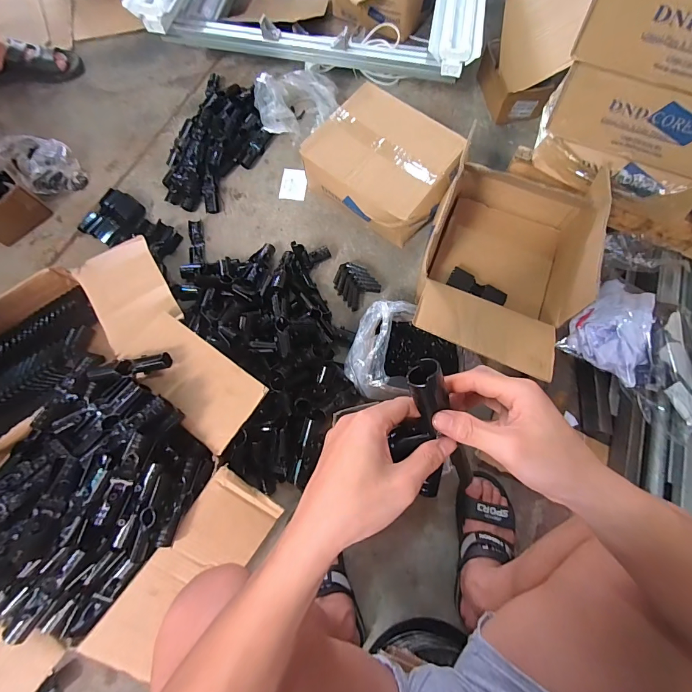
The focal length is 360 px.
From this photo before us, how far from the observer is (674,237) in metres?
0.722

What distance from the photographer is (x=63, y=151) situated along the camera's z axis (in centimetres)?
91.9

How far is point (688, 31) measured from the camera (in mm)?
406

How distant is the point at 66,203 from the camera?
93.2 centimetres

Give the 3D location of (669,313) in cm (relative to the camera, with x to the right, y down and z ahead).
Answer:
(64.6, -6.8, 67.4)

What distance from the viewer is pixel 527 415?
0.282 m

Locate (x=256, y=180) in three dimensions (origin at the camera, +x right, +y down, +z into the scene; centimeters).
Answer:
(-23.5, -44.5, 94.6)

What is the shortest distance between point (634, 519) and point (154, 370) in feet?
2.235

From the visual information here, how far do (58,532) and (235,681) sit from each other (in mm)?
448

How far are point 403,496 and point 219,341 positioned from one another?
0.545 m

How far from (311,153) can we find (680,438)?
3.120 ft

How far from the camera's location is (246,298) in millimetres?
792

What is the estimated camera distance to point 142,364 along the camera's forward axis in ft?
2.152

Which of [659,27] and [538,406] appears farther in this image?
[659,27]

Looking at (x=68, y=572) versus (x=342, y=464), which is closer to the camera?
(x=342, y=464)

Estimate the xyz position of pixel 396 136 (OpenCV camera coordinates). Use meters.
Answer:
(0.126, -0.522, 0.845)

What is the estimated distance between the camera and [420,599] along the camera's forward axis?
2.279ft

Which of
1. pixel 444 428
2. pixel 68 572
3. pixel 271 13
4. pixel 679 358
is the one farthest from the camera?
pixel 271 13

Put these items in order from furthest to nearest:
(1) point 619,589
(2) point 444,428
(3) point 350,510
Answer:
(1) point 619,589 → (2) point 444,428 → (3) point 350,510

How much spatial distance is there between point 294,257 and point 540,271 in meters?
0.580

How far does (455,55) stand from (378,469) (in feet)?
3.144

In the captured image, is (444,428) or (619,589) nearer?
(444,428)

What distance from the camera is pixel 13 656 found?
22.69 inches
